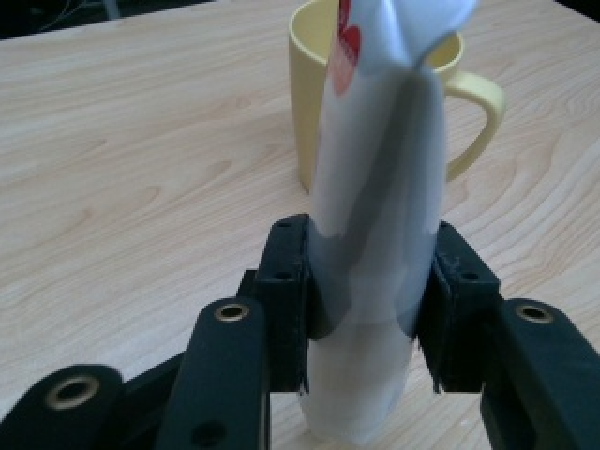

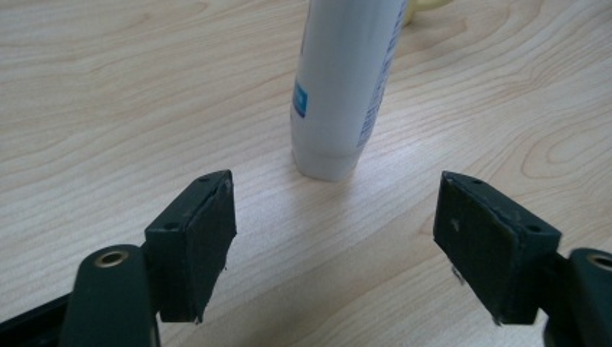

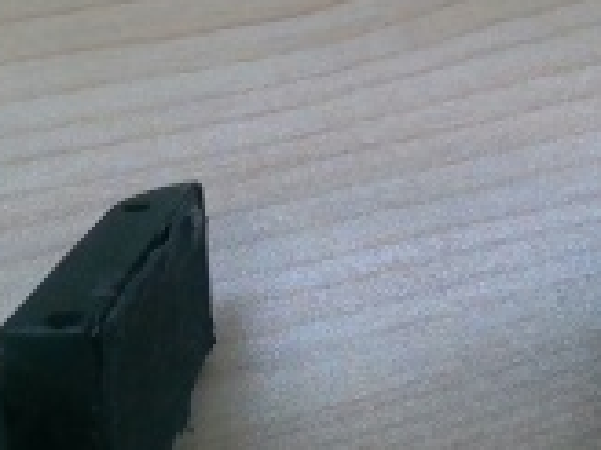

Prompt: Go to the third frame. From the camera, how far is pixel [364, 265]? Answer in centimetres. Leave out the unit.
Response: 11.3

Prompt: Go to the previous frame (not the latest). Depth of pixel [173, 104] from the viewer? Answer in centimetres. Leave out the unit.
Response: 18.3

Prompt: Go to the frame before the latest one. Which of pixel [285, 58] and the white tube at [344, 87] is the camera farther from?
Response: pixel [285, 58]

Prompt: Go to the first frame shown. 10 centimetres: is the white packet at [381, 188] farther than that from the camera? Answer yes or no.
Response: No.

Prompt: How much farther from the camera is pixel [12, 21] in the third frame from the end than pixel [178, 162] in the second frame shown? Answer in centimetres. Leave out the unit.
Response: 116.3

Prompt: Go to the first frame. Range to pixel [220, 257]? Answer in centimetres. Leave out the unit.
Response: 23.5

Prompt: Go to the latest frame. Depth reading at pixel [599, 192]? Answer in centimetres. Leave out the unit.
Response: 11.5

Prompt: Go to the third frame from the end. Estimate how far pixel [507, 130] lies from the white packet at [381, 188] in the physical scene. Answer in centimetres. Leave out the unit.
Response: 30.1

